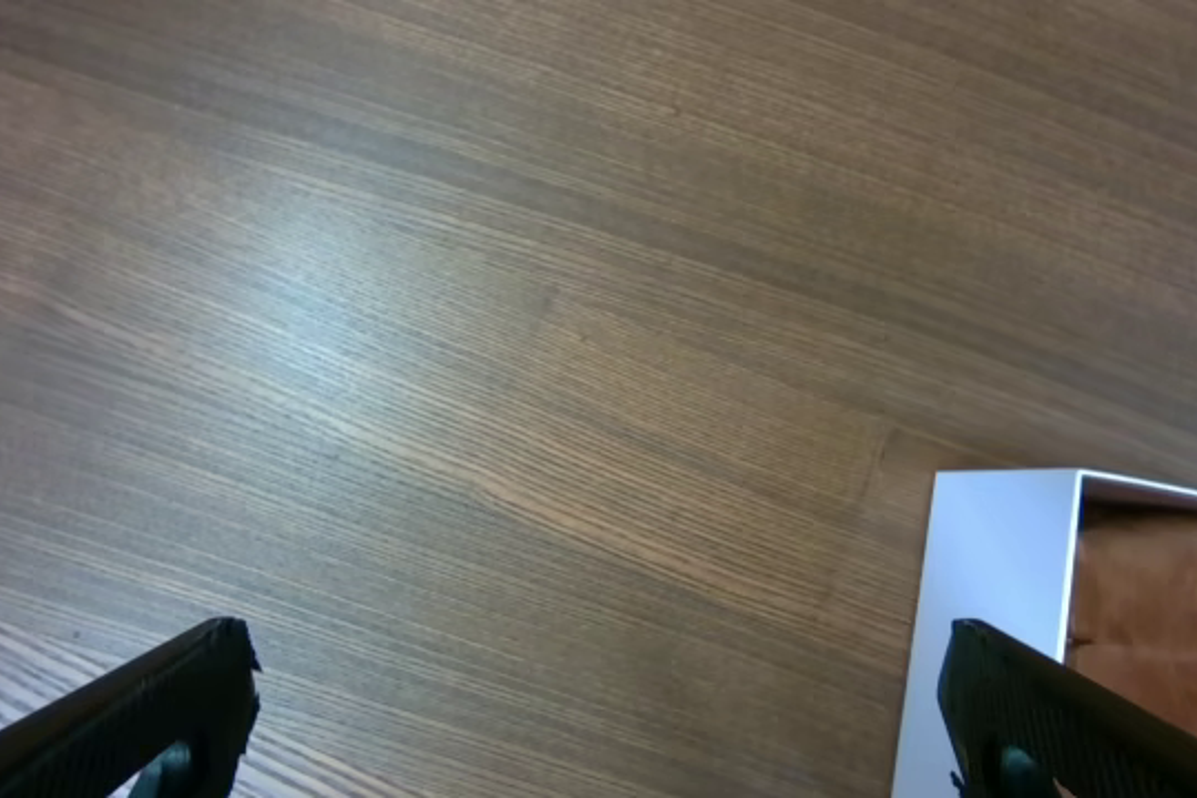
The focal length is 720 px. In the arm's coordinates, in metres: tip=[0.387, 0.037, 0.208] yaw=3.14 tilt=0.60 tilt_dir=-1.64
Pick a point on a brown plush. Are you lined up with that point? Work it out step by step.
Brown plush: at (1189, 623)
Spot straight below the gripper: (573, 547)
Offset right in the picture ≈ 0.211 m
Offset up in the picture ≈ -0.020 m
Picture right, in the arm's axes = (cos(yaw), sin(yaw)) = (cos(3.14), sin(3.14)) = (-1.000, 0.002)
Picture up, in the arm's axes = (-sin(yaw), cos(yaw)) = (-0.002, -1.000)
Move = offset right * picture right + offset up * picture up = 0.211 * (-1.000, 0.002) + (-0.020) * (-0.002, -1.000) = (-0.211, 0.020) m
Target = tip + move = (0.387, 0.037) + (-0.211, 0.020) = (0.176, 0.057) m
Distance to move = sqrt((-0.211)^2 + 0.020^2) = 0.212 m
Lined up (within 0.02 m)? 0.212 >= 0.02, so no
